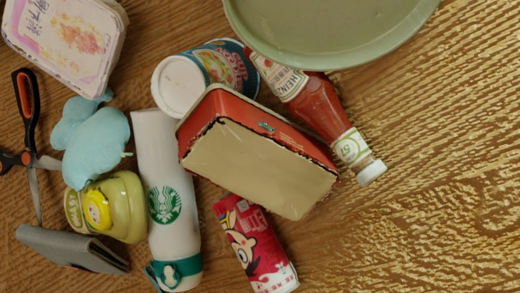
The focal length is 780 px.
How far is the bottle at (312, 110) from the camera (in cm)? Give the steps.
Edges: (246, 46), (374, 180)
Real span ≈ 20.4 cm
Span in pixels = sqrt((374 - 246)^2 + (180 - 46)^2) = 185 px
Distance from the camera = focal length * real span / span in pixels = 780 * 20.4 / 185 = 86.0 cm
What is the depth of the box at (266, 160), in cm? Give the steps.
Edges: (183, 117), (328, 193)
Real span ≈ 17.6 cm
Span in pixels = sqrt((328 - 183)^2 + (193 - 117)^2) = 164 px
Distance from the camera = focal length * real span / span in pixels = 780 * 17.6 / 164 = 83.7 cm
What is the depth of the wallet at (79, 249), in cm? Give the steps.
Edges: (18, 240), (127, 263)
Real span ≈ 14.9 cm
Span in pixels = sqrt((127 - 18)^2 + (263 - 240)^2) = 111 px
Distance from the camera = focal length * real span / span in pixels = 780 * 14.9 / 111 = 104.7 cm
